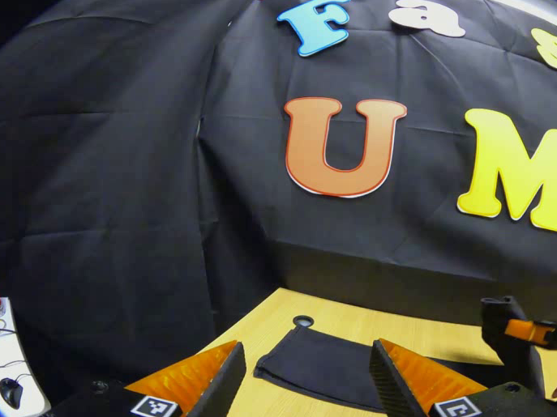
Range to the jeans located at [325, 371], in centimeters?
Maybe 36.3 centimeters.
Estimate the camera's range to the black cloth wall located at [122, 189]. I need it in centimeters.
Around 59.8 centimeters.
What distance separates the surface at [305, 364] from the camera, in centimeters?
It's about 38.1 centimeters away.
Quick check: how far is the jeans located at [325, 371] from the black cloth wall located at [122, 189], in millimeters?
About 667 millimeters, straight-line.
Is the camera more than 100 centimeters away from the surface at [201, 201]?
No
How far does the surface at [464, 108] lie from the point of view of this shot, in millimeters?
The depth is 476 millimeters.
